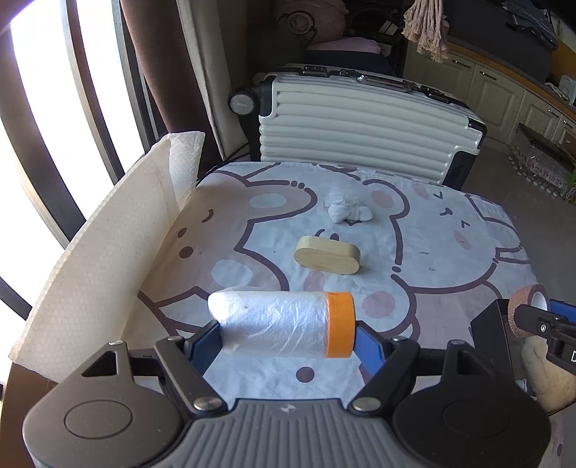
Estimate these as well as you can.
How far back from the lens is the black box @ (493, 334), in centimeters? 26.5
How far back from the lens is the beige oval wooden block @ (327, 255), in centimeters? 36.0
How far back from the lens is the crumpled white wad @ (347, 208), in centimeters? 42.5
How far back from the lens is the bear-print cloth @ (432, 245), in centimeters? 41.8
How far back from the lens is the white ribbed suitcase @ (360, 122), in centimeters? 45.4
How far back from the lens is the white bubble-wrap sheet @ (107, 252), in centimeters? 28.3
